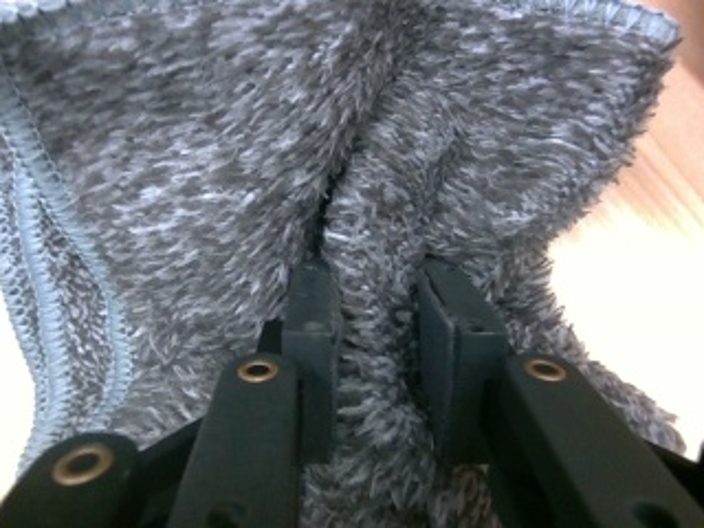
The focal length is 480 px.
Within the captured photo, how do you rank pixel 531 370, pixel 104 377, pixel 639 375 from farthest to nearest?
1. pixel 639 375
2. pixel 104 377
3. pixel 531 370

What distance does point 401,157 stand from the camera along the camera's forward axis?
0.291ft

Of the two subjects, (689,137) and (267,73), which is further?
(689,137)

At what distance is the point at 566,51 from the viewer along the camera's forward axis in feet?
0.273

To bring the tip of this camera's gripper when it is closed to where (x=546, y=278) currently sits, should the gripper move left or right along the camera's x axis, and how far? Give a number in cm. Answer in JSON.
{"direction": "right", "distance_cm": 3.6}

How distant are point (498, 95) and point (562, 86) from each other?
11 millimetres

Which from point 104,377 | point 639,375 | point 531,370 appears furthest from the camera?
point 639,375

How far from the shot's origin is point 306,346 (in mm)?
72

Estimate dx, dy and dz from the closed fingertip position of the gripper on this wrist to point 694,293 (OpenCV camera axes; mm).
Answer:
(80, 1, 9)

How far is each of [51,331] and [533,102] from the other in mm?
99

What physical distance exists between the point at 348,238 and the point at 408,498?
4.7 centimetres

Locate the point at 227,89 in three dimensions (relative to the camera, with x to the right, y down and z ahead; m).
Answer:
(-0.021, -0.029, 0.078)

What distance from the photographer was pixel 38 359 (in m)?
0.090

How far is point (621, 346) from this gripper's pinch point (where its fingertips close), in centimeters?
6.2

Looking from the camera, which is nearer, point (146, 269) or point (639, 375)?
point (146, 269)

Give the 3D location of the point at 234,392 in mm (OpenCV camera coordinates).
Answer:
(-16, 17, 64)

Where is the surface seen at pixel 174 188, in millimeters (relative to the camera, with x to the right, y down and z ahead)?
(-31, -13, 81)

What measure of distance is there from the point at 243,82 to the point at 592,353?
9.3 cm

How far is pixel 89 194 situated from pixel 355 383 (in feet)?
0.184

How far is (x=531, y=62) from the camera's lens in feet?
0.279

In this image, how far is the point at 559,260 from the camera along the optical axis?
0.370 feet

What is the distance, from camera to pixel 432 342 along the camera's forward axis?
0.083 meters

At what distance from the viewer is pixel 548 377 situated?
6.8 centimetres

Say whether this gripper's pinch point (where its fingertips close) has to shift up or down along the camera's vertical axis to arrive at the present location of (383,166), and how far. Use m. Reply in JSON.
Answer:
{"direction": "up", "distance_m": 0.024}

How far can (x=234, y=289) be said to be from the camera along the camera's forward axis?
0.088 m

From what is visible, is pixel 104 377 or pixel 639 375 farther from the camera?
pixel 639 375

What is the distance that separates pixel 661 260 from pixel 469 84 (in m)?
0.074
